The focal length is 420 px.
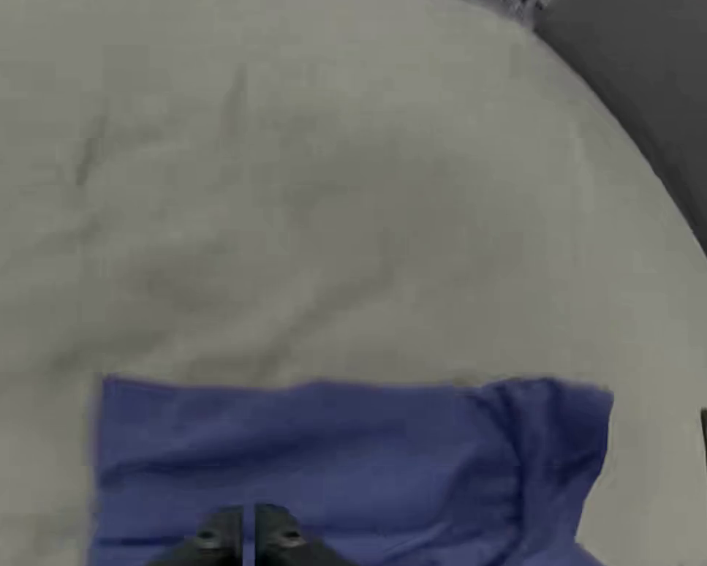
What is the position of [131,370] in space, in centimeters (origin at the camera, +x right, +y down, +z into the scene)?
(-11.2, 4.4, 18.7)

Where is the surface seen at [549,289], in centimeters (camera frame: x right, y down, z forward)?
(18.4, 0.2, 37.0)

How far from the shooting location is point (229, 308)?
231 millimetres

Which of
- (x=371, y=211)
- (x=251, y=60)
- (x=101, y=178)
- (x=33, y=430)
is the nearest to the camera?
(x=33, y=430)

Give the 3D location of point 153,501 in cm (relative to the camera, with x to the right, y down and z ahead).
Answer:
(-8.8, 10.1, 15.7)

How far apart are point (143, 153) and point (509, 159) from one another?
1.316ft

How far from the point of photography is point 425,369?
0.867 ft

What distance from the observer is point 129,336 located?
0.646 feet

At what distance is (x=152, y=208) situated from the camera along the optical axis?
248mm

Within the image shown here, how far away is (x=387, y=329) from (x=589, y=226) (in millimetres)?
367

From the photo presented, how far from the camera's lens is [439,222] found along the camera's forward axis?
0.35m

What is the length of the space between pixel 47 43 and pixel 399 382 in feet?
1.57

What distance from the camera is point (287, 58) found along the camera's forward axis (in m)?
0.42

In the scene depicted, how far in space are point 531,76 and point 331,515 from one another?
2.902 feet

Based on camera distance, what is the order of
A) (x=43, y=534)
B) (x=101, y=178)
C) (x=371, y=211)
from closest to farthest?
(x=43, y=534), (x=101, y=178), (x=371, y=211)

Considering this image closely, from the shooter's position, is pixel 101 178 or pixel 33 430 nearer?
pixel 33 430

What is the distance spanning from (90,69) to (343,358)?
354 millimetres

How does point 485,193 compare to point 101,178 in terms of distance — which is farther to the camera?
point 485,193

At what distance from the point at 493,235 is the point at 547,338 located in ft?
0.34

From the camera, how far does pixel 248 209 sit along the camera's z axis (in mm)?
277

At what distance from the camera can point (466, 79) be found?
585mm

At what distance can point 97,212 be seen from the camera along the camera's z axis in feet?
0.76

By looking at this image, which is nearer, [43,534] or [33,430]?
[43,534]
